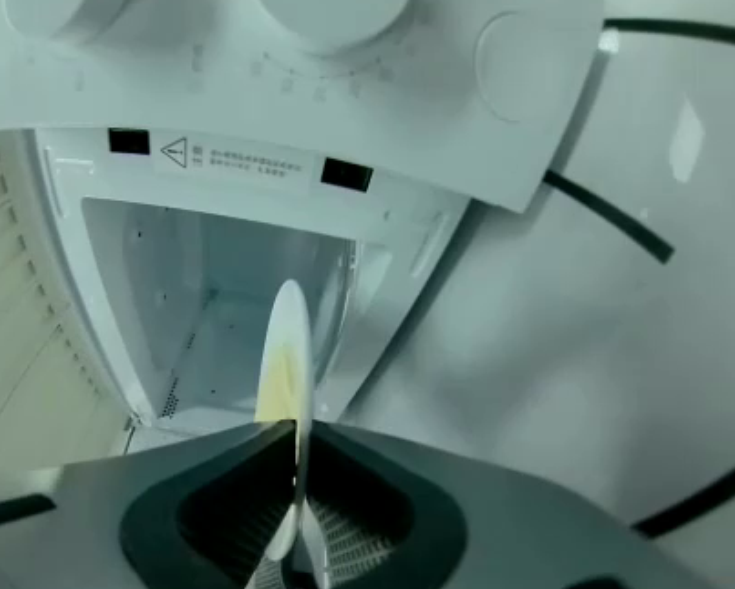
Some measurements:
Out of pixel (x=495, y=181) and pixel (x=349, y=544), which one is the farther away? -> pixel (x=495, y=181)
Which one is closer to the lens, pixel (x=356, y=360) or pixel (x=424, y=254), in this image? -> pixel (x=424, y=254)
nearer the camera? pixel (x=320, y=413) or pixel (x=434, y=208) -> pixel (x=434, y=208)
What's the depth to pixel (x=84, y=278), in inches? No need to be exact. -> approximately 5in
